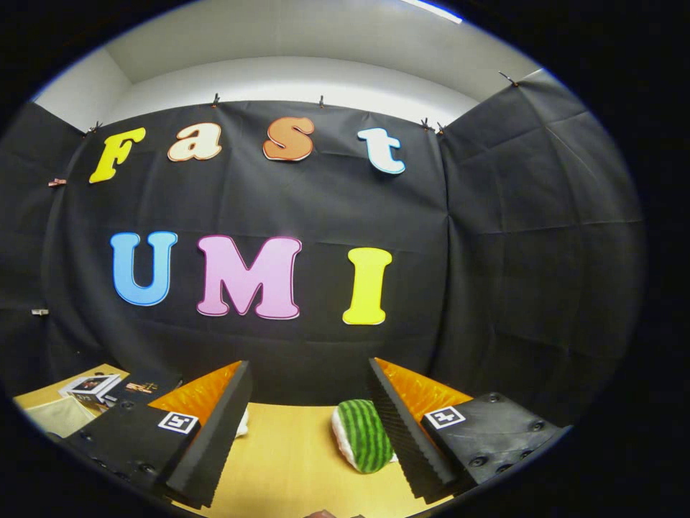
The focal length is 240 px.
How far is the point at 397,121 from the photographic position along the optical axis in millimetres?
969

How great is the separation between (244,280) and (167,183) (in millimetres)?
539

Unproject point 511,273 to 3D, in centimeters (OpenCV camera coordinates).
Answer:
(58.4, 4.9, 66.9)

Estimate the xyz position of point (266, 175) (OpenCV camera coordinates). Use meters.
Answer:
(-0.278, -0.357, 0.782)

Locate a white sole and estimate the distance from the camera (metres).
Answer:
(363, 435), 0.353 metres

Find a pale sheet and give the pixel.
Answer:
(60,417)

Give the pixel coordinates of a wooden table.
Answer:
(290,460)

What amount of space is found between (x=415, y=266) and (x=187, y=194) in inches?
36.63

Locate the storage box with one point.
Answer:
(92, 392)

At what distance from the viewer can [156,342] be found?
615 mm

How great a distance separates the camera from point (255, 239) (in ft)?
2.47

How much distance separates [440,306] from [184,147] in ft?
4.30

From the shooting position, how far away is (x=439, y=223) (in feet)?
3.20

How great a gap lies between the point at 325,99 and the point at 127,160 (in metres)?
0.96

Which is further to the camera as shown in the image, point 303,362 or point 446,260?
point 446,260

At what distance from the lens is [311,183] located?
82.6 cm

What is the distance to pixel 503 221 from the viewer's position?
0.72 m

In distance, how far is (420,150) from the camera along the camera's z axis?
3.253ft

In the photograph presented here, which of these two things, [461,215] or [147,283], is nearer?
[147,283]

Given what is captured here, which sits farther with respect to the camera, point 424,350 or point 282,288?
point 424,350

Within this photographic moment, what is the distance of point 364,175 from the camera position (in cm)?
89.4
